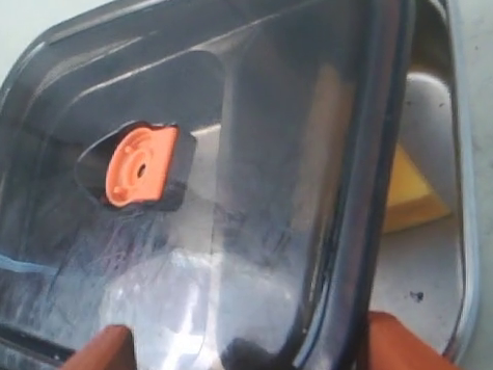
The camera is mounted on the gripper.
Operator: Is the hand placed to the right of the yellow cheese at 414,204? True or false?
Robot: False
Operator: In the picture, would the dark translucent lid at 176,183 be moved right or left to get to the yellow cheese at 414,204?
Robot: Right
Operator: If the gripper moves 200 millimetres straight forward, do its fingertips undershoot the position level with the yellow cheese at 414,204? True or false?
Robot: False
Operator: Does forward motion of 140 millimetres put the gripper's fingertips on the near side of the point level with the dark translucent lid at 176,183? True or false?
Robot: False
